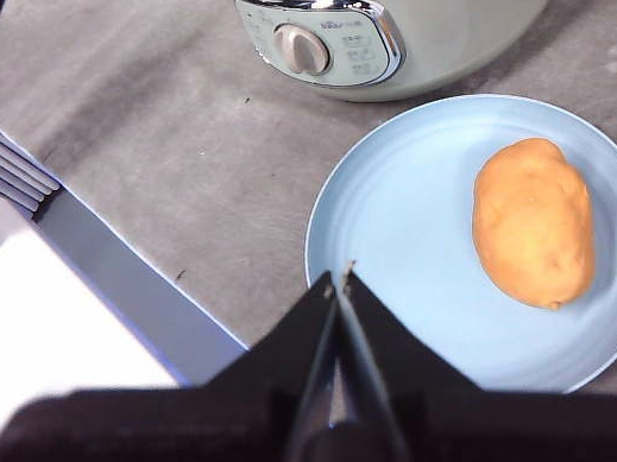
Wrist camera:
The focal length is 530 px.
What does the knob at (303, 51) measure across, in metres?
~0.040 metres

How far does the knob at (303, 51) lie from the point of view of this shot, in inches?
~13.6 inches

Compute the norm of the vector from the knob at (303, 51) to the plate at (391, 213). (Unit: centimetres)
~12.1 centimetres

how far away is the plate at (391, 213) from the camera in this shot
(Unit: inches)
~14.1 inches

